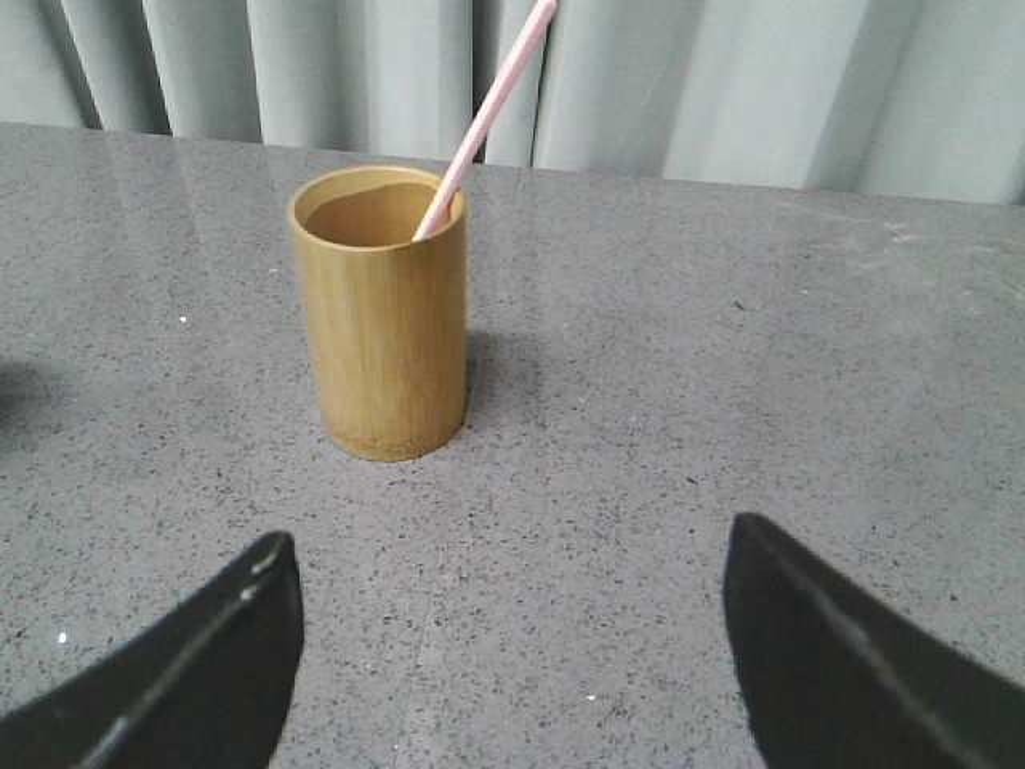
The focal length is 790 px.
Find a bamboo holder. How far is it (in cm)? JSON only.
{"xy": [381, 295], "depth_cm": 34.2}
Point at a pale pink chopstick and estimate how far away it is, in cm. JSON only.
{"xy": [446, 185], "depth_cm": 36.6}
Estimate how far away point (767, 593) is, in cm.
9.9
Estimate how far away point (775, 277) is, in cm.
57.0
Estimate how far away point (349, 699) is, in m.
0.313
